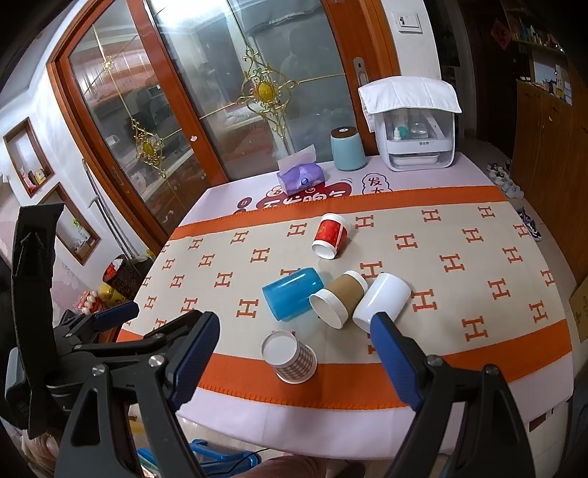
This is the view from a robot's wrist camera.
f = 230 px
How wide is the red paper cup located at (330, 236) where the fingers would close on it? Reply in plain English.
Around 6 cm across.

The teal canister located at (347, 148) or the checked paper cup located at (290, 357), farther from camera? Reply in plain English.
The teal canister.

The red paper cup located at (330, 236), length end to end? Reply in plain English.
10 cm or so.

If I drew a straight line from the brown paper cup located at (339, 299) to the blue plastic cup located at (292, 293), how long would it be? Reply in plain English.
Looks like 9 cm.

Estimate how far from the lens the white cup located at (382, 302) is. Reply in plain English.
Its depth is about 32 cm.

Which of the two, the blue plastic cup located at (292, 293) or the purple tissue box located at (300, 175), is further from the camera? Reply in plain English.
The purple tissue box, I'd say.

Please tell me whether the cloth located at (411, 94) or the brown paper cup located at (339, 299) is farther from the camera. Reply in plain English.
The cloth is the farther one.

